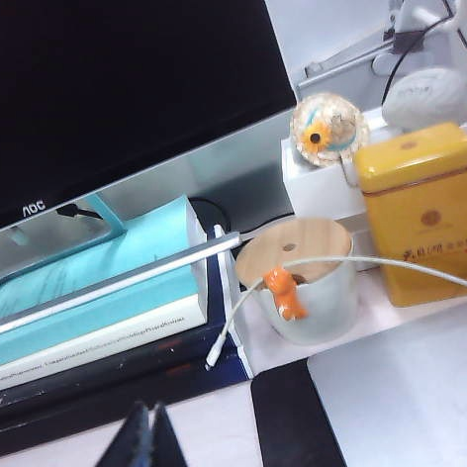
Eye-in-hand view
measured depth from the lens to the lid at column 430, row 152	343 mm.
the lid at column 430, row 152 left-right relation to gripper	Right.
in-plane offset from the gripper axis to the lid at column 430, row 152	182 mm to the right and 44 mm down.
